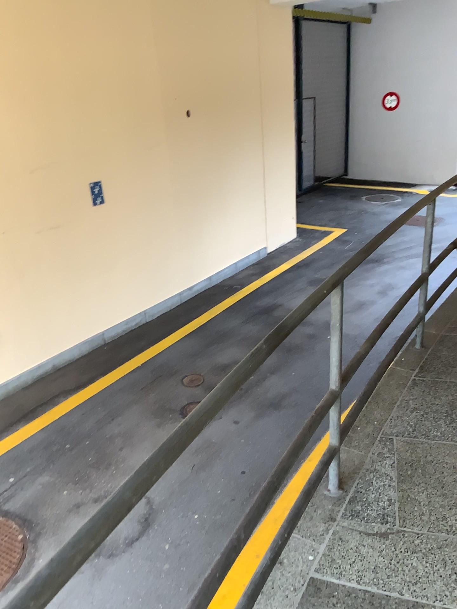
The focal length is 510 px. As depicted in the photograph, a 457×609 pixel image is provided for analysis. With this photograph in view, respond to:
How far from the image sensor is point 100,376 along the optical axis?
486 centimetres

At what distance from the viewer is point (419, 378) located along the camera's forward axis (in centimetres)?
276

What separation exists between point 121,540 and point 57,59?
388cm

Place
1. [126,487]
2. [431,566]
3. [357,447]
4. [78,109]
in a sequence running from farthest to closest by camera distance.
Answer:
[78,109]
[357,447]
[431,566]
[126,487]

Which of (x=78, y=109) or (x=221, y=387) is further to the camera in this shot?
(x=78, y=109)

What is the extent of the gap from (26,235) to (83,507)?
7.88ft

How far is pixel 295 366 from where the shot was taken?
4.63m

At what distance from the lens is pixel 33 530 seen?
312cm

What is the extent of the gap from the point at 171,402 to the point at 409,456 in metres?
2.52

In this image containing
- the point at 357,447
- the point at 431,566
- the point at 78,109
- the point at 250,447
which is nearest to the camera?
the point at 431,566

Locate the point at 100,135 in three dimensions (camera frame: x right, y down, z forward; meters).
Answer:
(-1.23, -1.57, 4.90)

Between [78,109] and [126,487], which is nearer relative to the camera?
[126,487]

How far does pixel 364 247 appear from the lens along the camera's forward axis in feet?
6.41

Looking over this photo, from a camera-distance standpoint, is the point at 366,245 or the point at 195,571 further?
the point at 195,571

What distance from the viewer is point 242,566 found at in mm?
1552

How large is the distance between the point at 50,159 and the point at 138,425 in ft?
8.12

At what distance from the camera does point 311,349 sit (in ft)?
16.2

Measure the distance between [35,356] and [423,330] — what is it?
3487 millimetres

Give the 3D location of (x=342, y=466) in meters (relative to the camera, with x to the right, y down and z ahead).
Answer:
(0.50, 0.72, 2.18)

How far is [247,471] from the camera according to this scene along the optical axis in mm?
3475

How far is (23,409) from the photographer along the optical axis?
4398 mm

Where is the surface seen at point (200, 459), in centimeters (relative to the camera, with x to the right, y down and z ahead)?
(-20, 116, 363)

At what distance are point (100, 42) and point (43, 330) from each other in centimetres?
274
